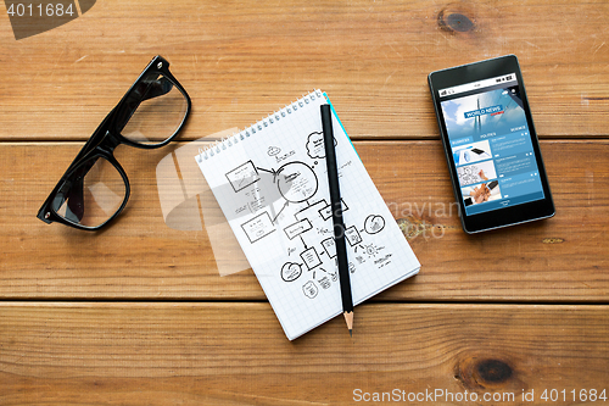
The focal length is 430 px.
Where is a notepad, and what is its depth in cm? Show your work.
Location: (300, 215)
Edges: (251, 127), (356, 324)
Span in pixels = √((356 - 251)² + (324 - 127)²) = 223 px
True span ≈ 16.9 cm
Distance from the camera = focal length × true span / span in pixels = 430 × 16.9 / 223 = 32.6 cm
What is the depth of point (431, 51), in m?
0.345
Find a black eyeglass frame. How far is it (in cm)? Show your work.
Location: (111, 142)
Edges: (49, 223), (168, 62)
Span in pixels = √((168 - 49)² + (223 - 62)²) = 200 px
True span ≈ 15.3 cm
Distance from the camera = focal length × true span / span in pixels = 430 × 15.3 / 200 = 32.9 cm
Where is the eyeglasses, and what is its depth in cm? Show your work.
Location: (98, 160)
Edges: (62, 223), (173, 77)
Span in pixels = √((173 - 62)² + (223 - 77)²) = 183 px
True span ≈ 14.3 cm
Distance from the camera = focal length × true span / span in pixels = 430 × 14.3 / 183 = 33.6 cm
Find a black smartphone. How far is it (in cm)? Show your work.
Location: (495, 133)
Edges: (470, 64), (512, 224)
Span in pixels = √((512 - 470)² + (224 - 64)²) = 165 px
True span ≈ 12.5 cm
Distance from the camera = focal length × true span / span in pixels = 430 × 12.5 / 165 = 32.6 cm
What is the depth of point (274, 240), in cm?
32.6
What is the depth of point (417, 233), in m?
0.331
